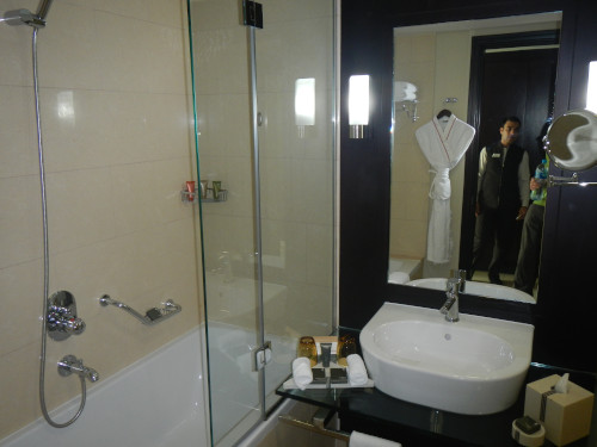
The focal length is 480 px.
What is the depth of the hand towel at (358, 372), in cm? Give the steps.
Opposite edges: (354, 353), (359, 386)
True size ≈ 12.2 cm
Size in the image = sqrt((359 - 354)^2 + (386 - 353)^2) = 33 px
Depth = focal length * true size / size in the image = 480 * 12.2 / 33 = 177.5 cm
